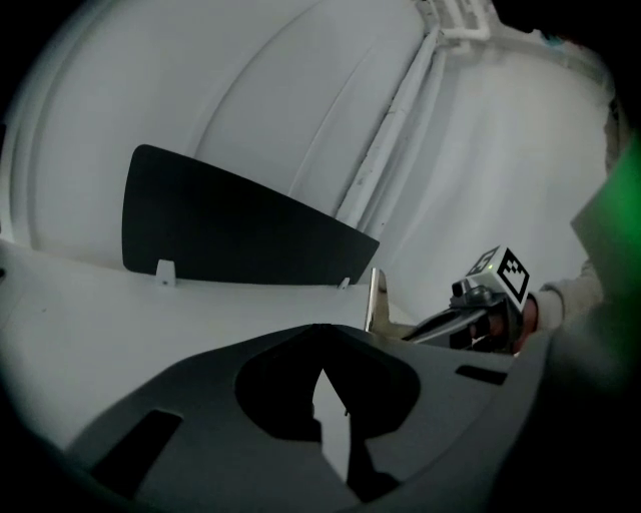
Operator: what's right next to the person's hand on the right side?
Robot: A tool with a black-and-white marker cube is next to the hand.
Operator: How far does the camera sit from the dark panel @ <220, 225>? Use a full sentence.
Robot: The scene depth at the dark panel @ <220, 225> is 257mm.
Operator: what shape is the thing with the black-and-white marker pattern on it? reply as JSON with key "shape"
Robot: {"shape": "cube"}
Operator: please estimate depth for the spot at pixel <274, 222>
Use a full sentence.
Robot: The camera sees the spot at pixel <274, 222> at a depth of 324mm.
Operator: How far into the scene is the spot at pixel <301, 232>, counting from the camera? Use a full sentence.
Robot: The spot at pixel <301, 232> is at a depth of 382mm.
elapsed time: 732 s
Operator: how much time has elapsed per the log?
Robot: 732 s
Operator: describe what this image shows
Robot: A fisheye view of a white, curved-wall space with a flat dark panel held by small white clips, a grey gripper part in the foreground, and a hand at the right by a tool with a marker cube.
